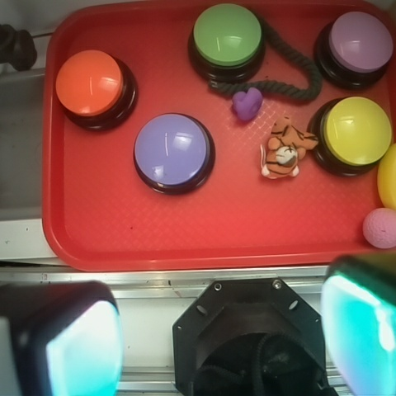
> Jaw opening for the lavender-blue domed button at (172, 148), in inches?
3.2 in
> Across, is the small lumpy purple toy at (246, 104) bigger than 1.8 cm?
yes
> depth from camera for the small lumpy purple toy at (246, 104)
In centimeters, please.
27.6 cm
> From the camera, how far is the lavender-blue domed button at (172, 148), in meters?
0.269 m
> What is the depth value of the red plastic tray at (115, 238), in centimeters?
29.4 cm
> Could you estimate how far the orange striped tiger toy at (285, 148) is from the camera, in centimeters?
27.1 cm
